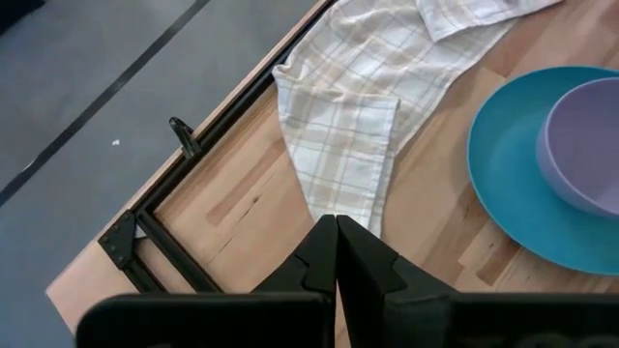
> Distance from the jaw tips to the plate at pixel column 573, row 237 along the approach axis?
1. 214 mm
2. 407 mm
1. 214 mm
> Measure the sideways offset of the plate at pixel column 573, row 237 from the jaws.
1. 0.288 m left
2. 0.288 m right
2. 0.288 m right
